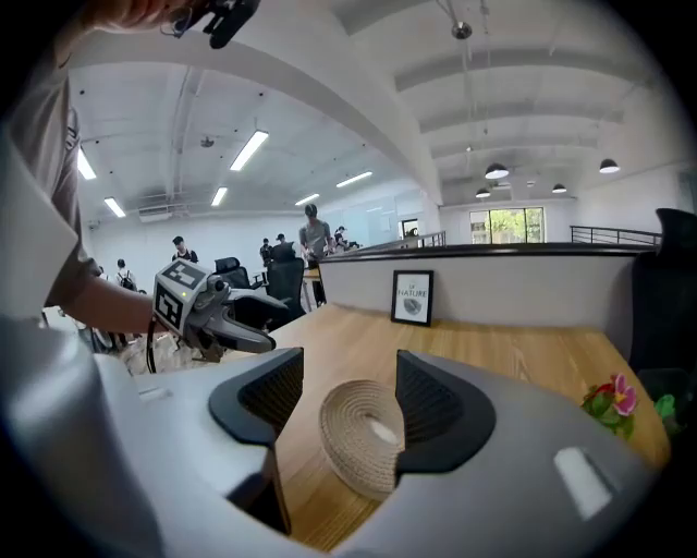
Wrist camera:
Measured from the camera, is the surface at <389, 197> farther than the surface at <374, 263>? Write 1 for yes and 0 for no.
1

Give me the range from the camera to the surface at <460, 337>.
The depth is 44cm.

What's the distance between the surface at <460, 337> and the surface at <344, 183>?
About 511cm, straight-line.

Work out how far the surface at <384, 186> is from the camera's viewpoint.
Maybe 504cm.

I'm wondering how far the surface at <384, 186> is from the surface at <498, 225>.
Approximately 463cm.

